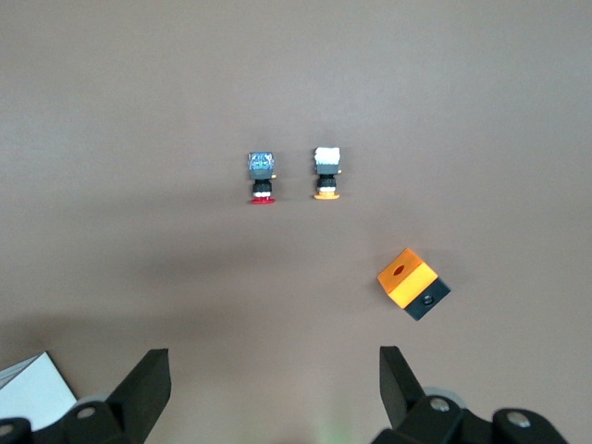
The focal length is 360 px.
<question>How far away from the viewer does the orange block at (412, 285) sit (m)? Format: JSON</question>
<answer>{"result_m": 0.523}</answer>
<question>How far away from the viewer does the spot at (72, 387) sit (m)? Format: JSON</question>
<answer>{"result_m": 0.637}</answer>
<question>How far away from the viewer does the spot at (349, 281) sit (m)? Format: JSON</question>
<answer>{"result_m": 0.599}</answer>
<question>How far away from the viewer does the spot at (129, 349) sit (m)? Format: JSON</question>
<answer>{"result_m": 0.622}</answer>
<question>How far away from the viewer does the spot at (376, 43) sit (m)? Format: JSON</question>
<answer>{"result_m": 0.514}</answer>
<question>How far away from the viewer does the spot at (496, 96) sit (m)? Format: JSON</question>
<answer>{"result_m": 0.533}</answer>
